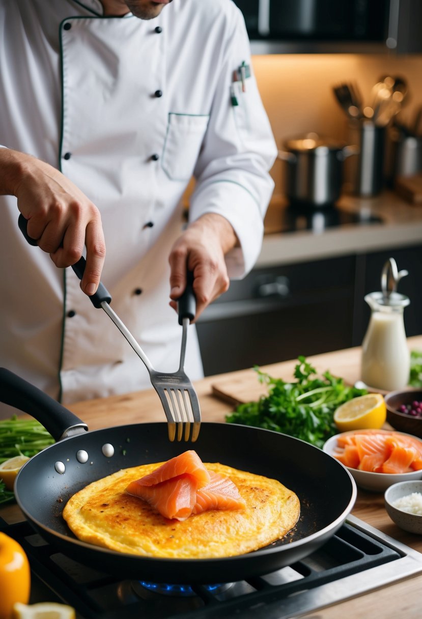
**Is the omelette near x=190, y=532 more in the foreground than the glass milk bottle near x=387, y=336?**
Yes

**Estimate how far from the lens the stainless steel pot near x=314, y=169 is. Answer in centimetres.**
I'd say 255.4 cm.

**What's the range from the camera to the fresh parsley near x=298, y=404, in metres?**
Looks like 1.345 m.

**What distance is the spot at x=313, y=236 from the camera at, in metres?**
2.314 m.

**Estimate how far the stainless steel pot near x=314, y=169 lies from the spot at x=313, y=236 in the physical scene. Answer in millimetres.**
approx 295 mm

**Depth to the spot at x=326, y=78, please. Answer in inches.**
Around 111.2 in.

